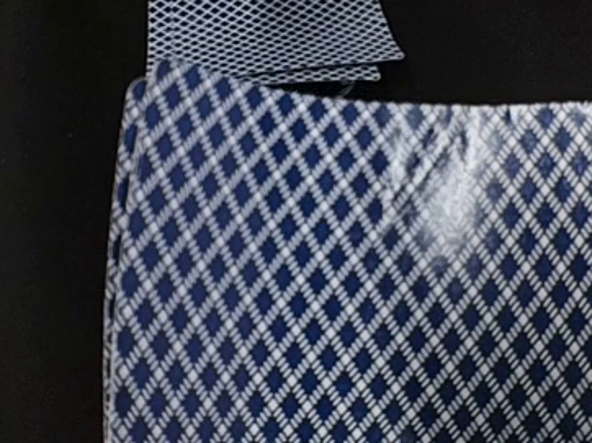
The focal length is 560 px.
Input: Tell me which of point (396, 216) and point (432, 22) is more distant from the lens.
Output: point (432, 22)
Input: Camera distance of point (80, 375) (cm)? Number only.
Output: 16.1
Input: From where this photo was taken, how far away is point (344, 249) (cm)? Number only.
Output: 6.3
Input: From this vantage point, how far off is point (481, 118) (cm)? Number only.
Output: 6.5
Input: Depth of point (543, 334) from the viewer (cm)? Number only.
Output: 5.9
